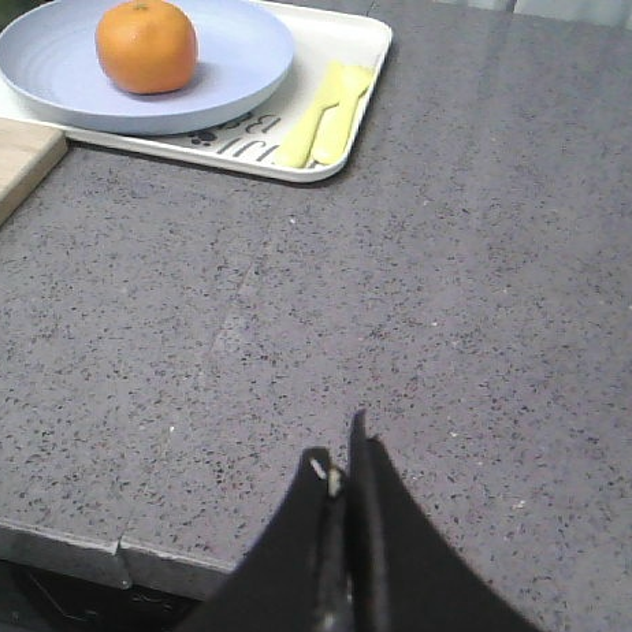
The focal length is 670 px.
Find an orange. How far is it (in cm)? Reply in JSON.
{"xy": [147, 37], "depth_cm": 49.1}
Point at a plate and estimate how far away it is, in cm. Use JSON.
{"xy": [45, 51], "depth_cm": 56.4}
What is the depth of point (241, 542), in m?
0.283
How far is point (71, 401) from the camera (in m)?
0.331
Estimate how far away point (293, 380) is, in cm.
34.3
